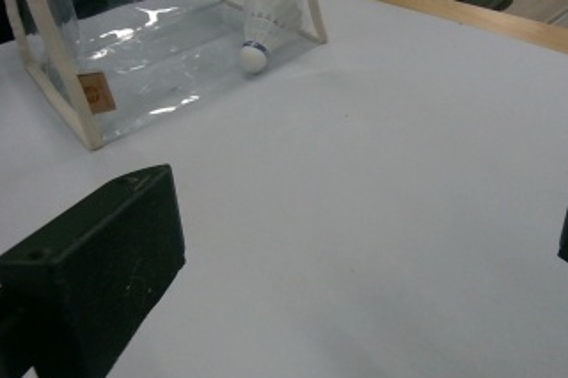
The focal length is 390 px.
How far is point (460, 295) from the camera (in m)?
0.203
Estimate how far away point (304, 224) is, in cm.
24.4
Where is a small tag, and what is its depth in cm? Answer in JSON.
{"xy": [94, 84], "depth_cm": 28.9}
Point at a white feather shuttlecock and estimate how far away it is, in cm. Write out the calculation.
Pixel: (272, 9)
Opposite edges: (245, 28), (289, 32)
Size in pixels = √((289 - 245)² + (32 - 28)²) = 44 px
True size ≈ 4.4 cm
Distance from the camera = focal length × true size / size in pixels = 390 × 4.4 / 44 = 39.0 cm
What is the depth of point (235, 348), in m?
0.192
